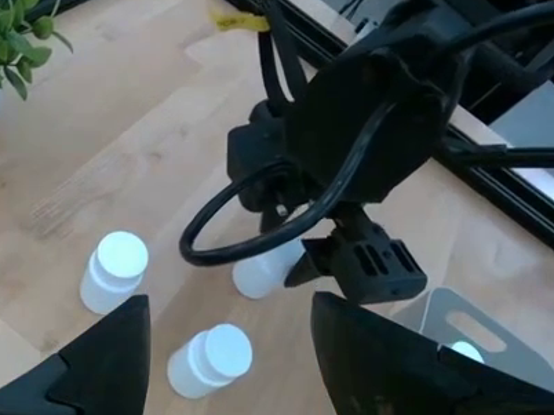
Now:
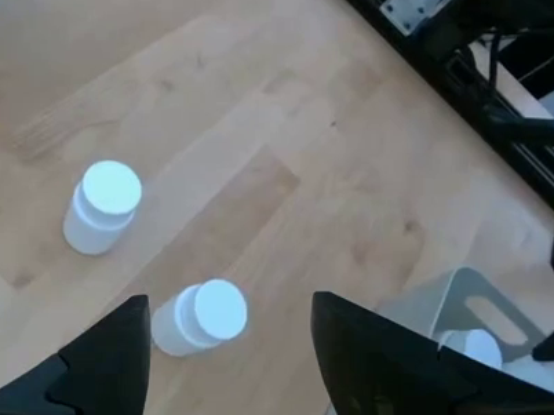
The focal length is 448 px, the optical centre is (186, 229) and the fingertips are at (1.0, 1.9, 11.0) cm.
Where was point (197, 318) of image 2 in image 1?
[209, 359]
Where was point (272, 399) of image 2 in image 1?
out of view
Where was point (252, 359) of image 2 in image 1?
[262, 393]
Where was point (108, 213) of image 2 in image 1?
[121, 276]
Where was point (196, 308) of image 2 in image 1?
[207, 350]
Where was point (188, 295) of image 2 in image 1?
[198, 340]
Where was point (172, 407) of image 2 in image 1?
out of view
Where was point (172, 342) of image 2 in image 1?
[189, 385]
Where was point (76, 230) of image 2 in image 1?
[92, 295]
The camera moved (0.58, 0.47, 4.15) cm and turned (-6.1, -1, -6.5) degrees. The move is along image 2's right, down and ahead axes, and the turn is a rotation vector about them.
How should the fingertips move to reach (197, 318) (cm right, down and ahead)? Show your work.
Match in image 1: (209, 359)
Lens distortion: small
With the camera's turn undone = (209, 359) rotated by (6.1, 1, 6.5) degrees = (204, 311)
Disparity in x = 204 - 197 = 7 px, too small to triangulate
Estimated depth: about 25.0 cm
Right of the camera = (x - centre x) * depth / focal length = (197 - 186) * 25.0 / 448 = 0.6 cm
Down from the camera = (y - centre y) * depth / focal length = (318 - 229) * 25.0 / 448 = 5.0 cm
From the fingertips = (right, down, depth) - fingertips = (0.6, 5.0, 25.0) - (1.0, 1.9, 11.0) = (-0.4, 3.1, 14.0) cm
Would the fingertips close on that exact spot? no
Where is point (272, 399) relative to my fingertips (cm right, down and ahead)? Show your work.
Match in image 1: out of view, so can't triangulate
Estimated depth: about 32.2 cm
Right of the camera = (x - centre x) * depth / focal length = (272 - 186) * 32.2 / 448 = 6.2 cm
Down from the camera = (y - centre y) * depth / focal length = (399 - 229) * 32.2 / 448 = 12.2 cm
From the fingertips = (right, down, depth) - fingertips = (6.2, 12.2, 32.2) - (1.0, 1.9, 11.0) = (5.2, 10.3, 21.2) cm
Would the fingertips close on that exact spot? no
